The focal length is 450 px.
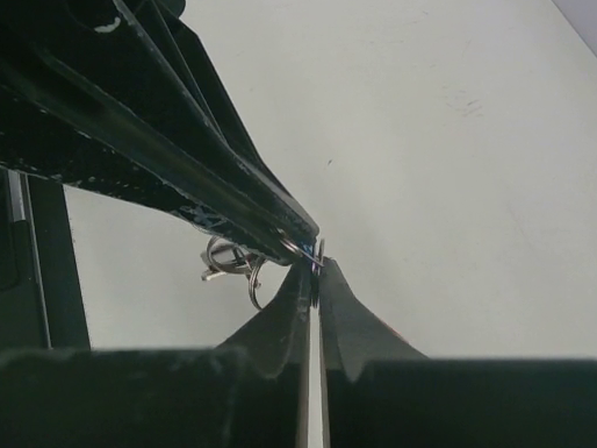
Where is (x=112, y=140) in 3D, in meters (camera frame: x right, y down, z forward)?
(-0.040, -0.018, 0.099)

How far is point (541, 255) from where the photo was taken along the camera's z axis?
470mm

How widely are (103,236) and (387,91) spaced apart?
359 millimetres

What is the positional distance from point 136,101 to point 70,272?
38.2 cm

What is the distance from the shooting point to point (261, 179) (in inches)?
4.75

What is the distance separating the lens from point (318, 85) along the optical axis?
543 mm

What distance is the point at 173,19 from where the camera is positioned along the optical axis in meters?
0.137

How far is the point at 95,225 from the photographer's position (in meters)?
0.449

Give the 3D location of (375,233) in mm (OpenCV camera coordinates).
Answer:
(80, 10, 467)

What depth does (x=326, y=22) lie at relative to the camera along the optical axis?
58.9cm

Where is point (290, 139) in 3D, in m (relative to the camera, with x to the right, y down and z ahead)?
(-0.008, -0.095, 0.507)

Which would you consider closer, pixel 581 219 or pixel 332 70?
pixel 581 219

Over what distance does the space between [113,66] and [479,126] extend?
521 millimetres

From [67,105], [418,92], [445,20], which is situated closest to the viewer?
[67,105]

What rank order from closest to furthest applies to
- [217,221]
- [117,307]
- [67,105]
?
[67,105] → [217,221] → [117,307]

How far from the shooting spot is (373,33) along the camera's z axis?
58.8 cm

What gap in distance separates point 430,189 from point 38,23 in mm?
456

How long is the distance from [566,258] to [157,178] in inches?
19.17

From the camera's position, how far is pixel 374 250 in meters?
0.459

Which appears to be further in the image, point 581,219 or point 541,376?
point 581,219

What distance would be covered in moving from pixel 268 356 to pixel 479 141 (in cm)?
51.7

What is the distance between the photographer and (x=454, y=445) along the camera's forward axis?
3.0cm

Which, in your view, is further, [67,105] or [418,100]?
[418,100]
